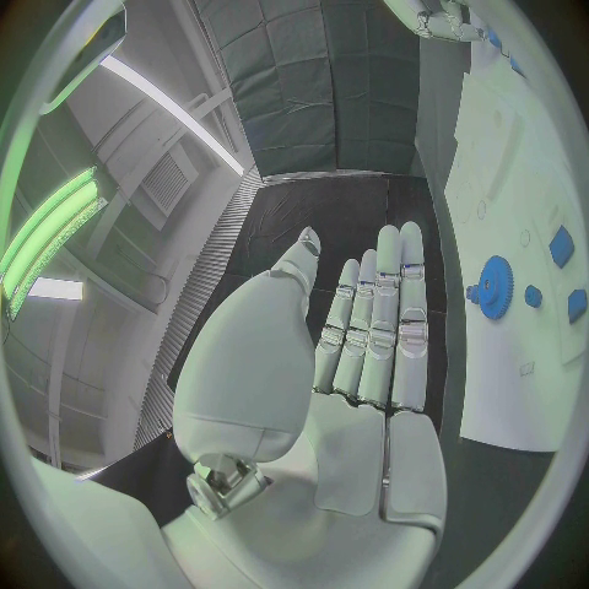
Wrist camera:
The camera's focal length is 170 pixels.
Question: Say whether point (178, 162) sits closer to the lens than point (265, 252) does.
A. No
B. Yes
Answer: A

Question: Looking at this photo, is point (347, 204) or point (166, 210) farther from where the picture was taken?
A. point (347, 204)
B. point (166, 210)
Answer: B

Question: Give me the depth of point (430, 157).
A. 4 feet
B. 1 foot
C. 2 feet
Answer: B

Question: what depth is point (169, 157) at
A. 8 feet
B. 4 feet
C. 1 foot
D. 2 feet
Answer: B

